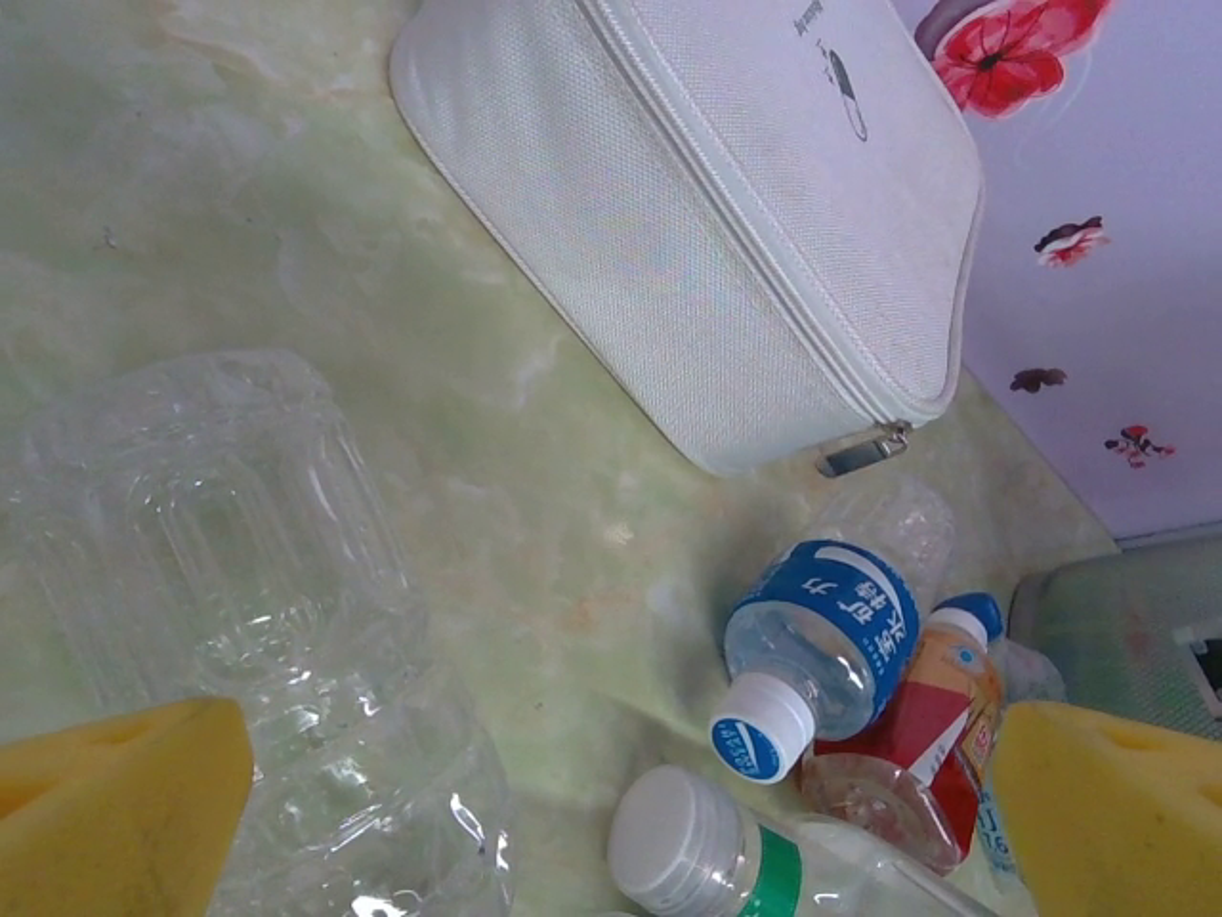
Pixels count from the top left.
Suppose the arm on whichever side of the frame is closer handles the blue-labelled bottle seen at (821,639). Is that the right-side arm?

Yes.

If the blue-labelled bottle seen at (821,639) gets towed away from the middle of the image, which side goes last, right or left?

Left.

